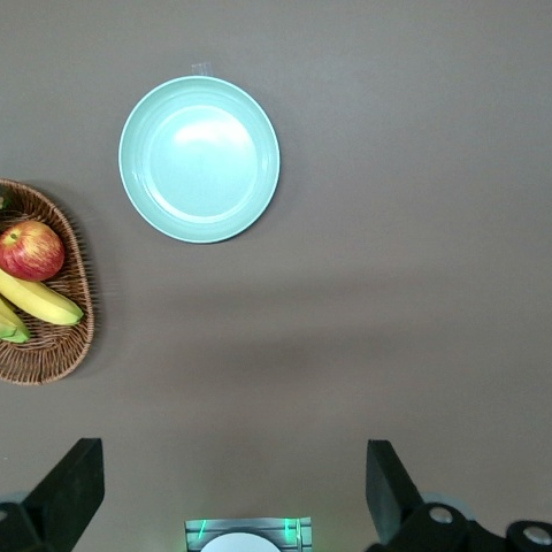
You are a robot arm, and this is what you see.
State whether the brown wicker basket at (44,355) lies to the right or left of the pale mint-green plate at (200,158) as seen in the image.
left
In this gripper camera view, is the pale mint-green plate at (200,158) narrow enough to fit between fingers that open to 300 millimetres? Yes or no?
Yes.
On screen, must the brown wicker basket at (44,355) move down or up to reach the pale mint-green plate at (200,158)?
up
